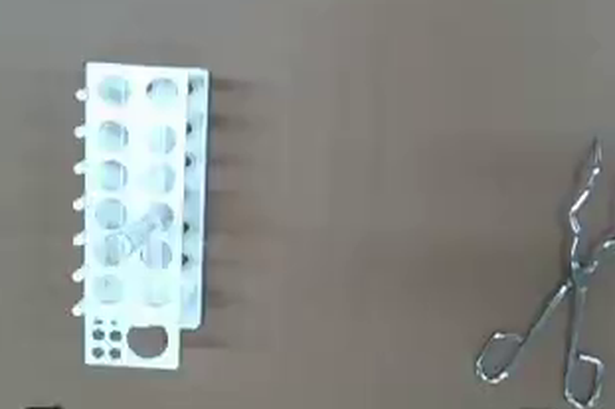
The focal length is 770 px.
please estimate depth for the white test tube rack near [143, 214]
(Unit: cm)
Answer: 54.9 cm
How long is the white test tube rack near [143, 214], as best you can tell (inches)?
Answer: 8.7 in
